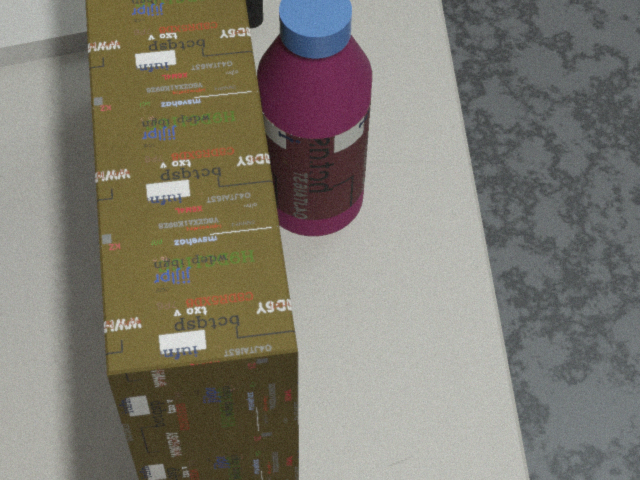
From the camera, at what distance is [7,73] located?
0.655 metres

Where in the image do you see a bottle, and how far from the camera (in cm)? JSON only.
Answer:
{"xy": [316, 116], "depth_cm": 52.3}

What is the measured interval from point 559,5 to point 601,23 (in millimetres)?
65

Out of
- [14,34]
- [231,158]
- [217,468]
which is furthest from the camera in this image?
[14,34]

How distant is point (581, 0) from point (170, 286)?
4.931 feet

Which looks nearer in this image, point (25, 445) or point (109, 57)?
point (109, 57)

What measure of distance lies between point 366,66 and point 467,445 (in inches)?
6.80

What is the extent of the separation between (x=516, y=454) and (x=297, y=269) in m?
0.136

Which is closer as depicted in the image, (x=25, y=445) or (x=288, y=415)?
(x=288, y=415)

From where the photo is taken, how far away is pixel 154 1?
0.427 m

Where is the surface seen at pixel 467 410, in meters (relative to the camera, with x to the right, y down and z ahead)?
(0.067, 0.077, 0.554)

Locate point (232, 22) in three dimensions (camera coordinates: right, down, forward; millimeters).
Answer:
(-30, -75, 423)

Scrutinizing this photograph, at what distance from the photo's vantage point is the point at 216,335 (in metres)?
0.358

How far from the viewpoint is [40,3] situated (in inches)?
26.04

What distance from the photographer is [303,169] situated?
0.555m

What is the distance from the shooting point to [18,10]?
659mm

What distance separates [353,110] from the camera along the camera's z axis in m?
0.528

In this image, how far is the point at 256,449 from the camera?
0.413 m
